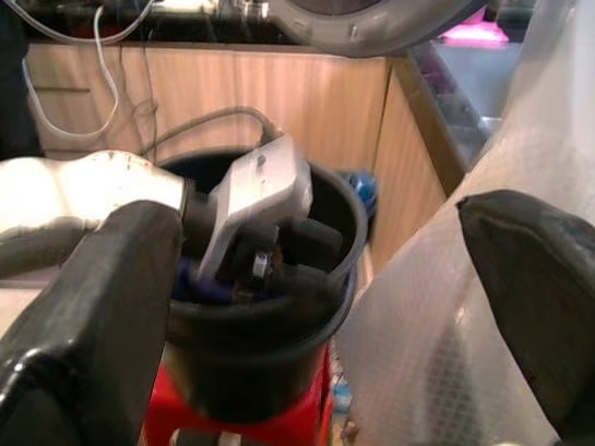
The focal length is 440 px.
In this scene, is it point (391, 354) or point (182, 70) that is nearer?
point (391, 354)

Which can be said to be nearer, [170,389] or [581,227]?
[581,227]

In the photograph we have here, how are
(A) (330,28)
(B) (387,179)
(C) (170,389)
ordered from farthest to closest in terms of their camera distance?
(B) (387,179)
(C) (170,389)
(A) (330,28)

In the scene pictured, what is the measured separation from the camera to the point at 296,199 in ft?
0.89

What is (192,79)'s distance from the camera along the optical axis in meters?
1.08

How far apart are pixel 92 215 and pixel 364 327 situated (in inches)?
9.95

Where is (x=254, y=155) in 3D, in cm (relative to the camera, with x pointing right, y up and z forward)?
(-2.9, 4.6, 30.0)

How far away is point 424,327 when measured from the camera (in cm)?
32.5

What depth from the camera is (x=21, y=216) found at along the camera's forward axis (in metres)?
0.24

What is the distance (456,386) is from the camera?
0.945ft

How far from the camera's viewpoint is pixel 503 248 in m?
0.08

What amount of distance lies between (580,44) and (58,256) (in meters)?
0.32

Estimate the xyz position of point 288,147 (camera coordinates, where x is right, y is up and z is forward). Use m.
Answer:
(-0.006, 0.050, 0.293)

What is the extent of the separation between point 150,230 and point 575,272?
70 mm

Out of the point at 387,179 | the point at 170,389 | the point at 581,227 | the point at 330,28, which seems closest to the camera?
the point at 581,227

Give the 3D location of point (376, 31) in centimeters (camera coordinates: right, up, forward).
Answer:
(5.3, 12.9, 29.5)

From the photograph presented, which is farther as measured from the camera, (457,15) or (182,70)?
(182,70)

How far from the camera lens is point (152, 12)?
1.05m

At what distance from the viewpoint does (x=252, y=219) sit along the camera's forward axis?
0.27 m

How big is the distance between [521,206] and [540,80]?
0.24 metres

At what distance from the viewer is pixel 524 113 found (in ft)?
0.96

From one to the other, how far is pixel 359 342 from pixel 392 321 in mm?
63
